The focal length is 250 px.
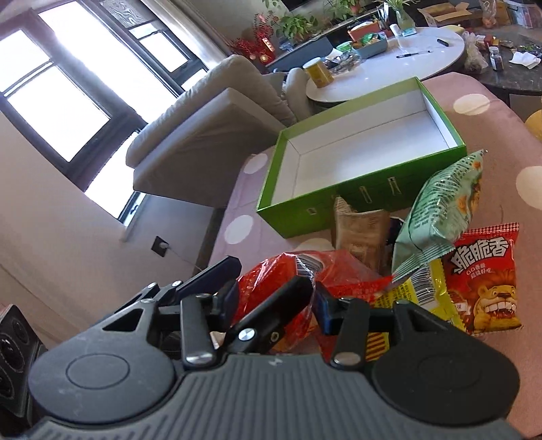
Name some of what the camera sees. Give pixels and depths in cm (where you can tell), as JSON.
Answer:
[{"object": "red lion packet", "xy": [483, 280], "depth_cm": 15.2}, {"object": "pale green bag", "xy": [440, 210], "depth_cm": 15.2}, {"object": "empty green box", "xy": [359, 189], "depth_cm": 27.7}, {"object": "brown packet", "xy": [360, 229]}, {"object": "yellow packet", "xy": [437, 294], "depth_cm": 14.9}, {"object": "red snack bag", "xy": [268, 277]}]

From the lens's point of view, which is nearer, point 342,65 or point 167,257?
point 342,65

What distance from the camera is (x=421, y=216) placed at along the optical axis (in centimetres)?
16.7

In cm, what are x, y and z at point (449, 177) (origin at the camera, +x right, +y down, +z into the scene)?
(14.5, -4.0, 16.9)

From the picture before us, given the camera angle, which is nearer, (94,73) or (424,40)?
(424,40)

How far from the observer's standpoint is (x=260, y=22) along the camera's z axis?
1.782m

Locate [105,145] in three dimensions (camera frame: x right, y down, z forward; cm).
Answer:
(-91.5, -43.5, 109.7)

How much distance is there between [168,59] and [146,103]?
0.656 metres

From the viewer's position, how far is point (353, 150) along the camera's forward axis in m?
0.405

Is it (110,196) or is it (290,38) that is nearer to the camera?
(110,196)

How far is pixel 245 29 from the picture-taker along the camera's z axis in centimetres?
193.0

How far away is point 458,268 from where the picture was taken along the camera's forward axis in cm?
17.7

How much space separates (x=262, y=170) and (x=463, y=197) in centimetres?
44.8

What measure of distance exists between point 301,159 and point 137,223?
0.953m

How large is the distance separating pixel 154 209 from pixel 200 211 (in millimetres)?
326

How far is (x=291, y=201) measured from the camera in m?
0.316

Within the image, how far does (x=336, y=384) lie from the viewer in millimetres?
46

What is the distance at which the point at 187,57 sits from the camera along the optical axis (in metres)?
1.909
